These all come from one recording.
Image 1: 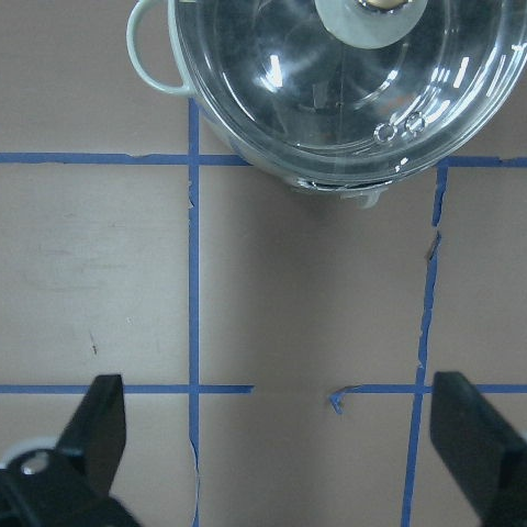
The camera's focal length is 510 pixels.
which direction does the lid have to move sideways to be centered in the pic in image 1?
left
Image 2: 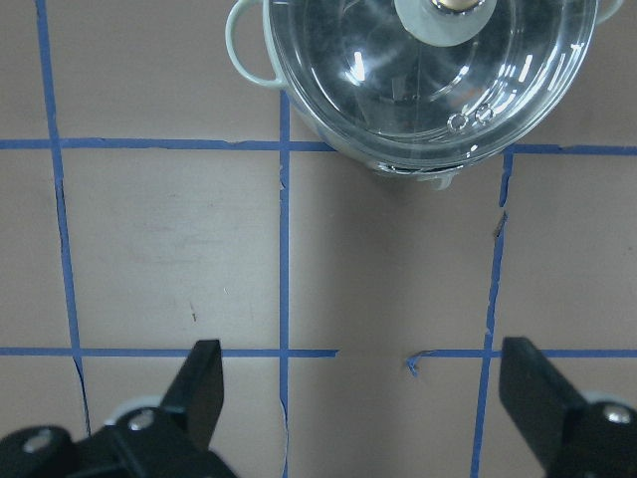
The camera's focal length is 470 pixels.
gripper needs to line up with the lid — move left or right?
right
